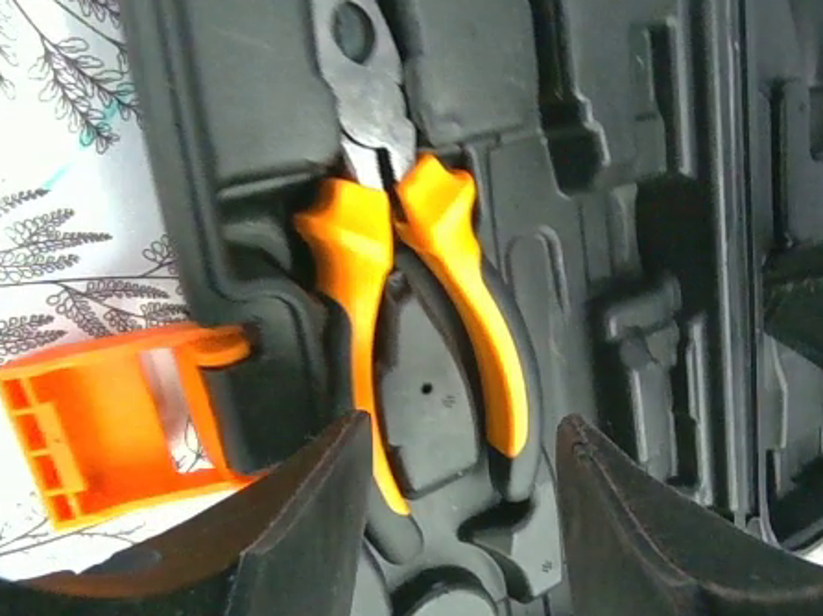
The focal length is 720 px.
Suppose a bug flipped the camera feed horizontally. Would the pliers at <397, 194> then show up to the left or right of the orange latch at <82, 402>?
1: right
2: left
2: left
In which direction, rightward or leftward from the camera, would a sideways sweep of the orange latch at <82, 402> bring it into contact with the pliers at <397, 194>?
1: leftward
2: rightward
2: rightward
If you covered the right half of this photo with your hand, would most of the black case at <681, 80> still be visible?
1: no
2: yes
1: no
